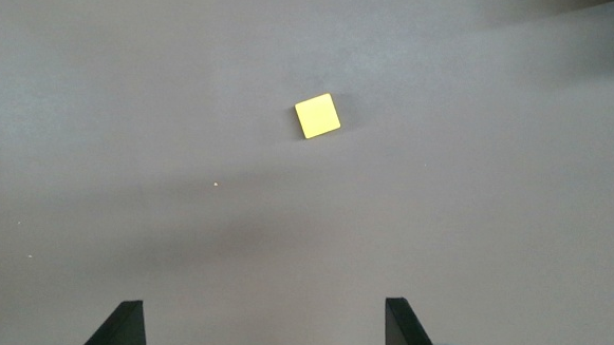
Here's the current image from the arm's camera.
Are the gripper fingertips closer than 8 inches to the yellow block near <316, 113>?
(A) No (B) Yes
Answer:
A
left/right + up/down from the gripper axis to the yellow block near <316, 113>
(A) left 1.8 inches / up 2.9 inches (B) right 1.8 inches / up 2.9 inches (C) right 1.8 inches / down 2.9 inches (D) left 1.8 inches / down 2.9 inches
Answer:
B
